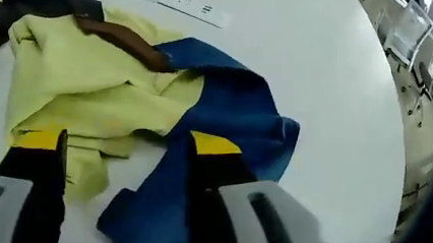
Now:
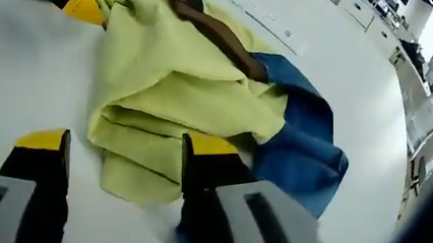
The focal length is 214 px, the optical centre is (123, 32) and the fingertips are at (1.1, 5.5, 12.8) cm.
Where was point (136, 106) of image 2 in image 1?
[36, 127]
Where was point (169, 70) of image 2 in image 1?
[54, 94]
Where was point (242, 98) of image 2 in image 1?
[134, 97]
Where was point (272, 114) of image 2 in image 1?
[175, 104]
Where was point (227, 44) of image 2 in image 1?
[129, 45]
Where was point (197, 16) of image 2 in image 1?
[99, 27]
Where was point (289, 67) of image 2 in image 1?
[200, 47]
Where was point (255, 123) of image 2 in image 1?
[150, 118]
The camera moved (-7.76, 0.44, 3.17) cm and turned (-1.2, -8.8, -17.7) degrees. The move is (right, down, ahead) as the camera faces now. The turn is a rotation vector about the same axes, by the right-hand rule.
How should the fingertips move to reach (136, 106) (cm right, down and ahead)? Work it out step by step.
Match in image 1: (36, 127)
Lens distortion: too large to triangulate
Estimated depth ≈ 13.4 cm
Right of the camera ≈ 0.9 cm
Down from the camera ≈ 4.8 cm
From the fingertips = (right, down, depth) - fingertips = (0.9, 4.8, 13.4) - (1.1, 5.5, 12.8) = (-0.2, -0.7, 0.6) cm
Between the fingers? maybe
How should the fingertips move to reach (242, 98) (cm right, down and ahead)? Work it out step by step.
Match in image 1: (134, 97)
Lens distortion: too large to triangulate
Estimated depth ≈ 14.9 cm
Right of the camera ≈ 9.6 cm
Down from the camera ≈ 5.3 cm
From the fingertips = (right, down, depth) - fingertips = (9.6, 5.3, 14.9) - (1.1, 5.5, 12.8) = (8.5, -0.2, 2.1) cm
Between the fingers? no
